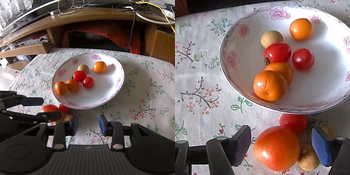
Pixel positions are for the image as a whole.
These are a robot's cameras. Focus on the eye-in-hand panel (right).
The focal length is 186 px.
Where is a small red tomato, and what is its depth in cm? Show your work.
Pixel: (293, 122)
Edges: (282, 114), (306, 128)
Size in the image = sqrt((306 - 282)^2 + (128 - 114)^2) = 28 px
Physical size ≈ 2.8 cm
Distance = focal length * physical size / size in the image = 186 * 2.8 / 28 = 18.6 cm
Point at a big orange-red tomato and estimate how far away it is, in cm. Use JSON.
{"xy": [277, 148], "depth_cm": 14.9}
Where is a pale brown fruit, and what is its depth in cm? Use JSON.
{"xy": [309, 160], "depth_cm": 16.2}
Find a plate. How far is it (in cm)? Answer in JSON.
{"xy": [332, 93], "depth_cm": 20.5}
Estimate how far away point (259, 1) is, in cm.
36.8
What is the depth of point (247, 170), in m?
0.17
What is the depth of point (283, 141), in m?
0.15
